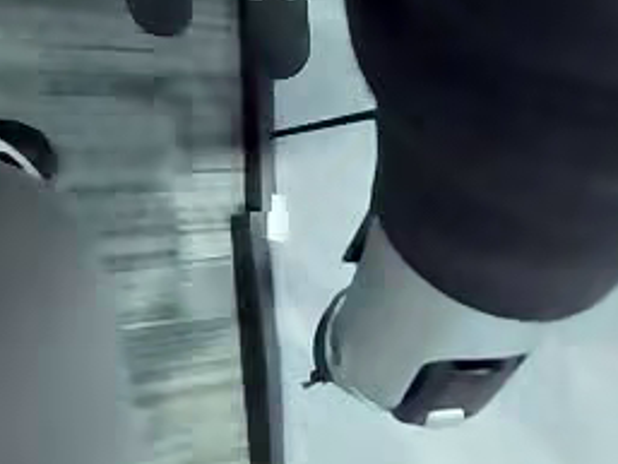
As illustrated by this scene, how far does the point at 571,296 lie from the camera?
99 mm

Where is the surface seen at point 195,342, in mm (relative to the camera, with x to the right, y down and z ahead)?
(-105, 104, 708)

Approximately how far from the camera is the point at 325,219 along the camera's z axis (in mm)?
607

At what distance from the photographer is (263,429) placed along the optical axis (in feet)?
2.412

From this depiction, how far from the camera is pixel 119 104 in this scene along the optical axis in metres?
0.669

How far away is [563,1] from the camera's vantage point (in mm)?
62

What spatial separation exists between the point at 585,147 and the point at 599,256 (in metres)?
0.020

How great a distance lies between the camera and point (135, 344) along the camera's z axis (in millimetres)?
687

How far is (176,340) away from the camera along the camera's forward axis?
0.700 metres

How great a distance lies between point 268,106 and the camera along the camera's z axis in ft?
2.270

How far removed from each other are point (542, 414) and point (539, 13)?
37.6cm

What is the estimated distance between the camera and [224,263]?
71.4 centimetres

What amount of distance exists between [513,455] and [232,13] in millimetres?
480

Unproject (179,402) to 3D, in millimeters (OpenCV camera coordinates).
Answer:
(-119, 158, 704)

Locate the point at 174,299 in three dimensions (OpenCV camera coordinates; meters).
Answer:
(-0.124, 0.062, 0.697)

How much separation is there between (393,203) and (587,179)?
0.099ft
